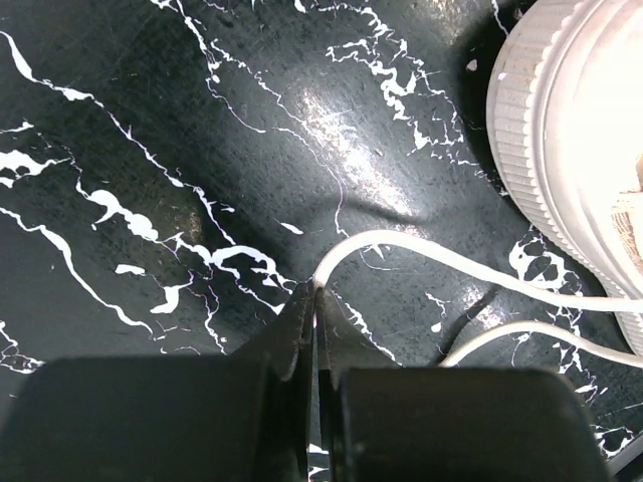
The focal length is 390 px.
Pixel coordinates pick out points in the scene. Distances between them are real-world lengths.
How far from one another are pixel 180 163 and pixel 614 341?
0.268m

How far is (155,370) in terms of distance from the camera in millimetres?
34

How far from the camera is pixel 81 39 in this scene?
132 millimetres

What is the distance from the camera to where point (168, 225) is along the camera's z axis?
0.520 ft

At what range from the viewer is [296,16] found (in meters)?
0.143

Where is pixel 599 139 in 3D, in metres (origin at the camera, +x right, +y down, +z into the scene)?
(0.093, -0.036, 0.131)

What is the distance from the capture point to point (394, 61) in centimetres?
15.6

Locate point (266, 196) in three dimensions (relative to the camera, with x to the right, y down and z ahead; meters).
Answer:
(-0.023, -0.020, 0.163)

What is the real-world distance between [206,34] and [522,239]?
0.563 feet

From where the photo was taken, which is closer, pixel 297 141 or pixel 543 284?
pixel 297 141

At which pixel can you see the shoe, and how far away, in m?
(568, 151), 0.137 m

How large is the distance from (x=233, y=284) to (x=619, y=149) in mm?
155

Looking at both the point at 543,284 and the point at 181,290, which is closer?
the point at 181,290

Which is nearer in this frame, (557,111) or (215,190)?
(557,111)

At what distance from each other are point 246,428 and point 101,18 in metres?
0.151

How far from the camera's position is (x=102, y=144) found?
14.4cm

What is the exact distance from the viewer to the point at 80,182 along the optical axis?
0.480ft

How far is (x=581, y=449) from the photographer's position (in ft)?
0.101
